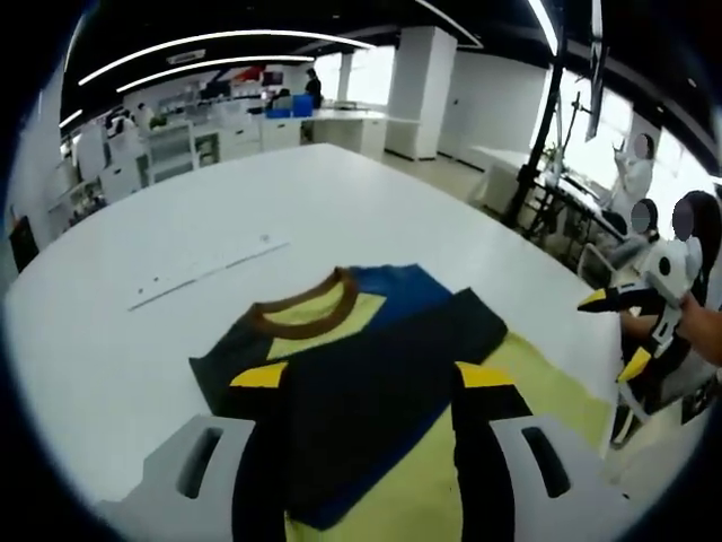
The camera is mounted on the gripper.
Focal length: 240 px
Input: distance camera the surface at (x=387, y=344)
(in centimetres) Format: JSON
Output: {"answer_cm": 23.9}
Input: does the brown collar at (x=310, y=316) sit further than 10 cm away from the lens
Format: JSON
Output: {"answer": true}
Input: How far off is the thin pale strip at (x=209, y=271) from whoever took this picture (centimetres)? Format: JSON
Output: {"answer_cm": 28.7}
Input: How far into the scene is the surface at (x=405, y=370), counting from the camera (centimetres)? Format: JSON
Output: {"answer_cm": 21.7}
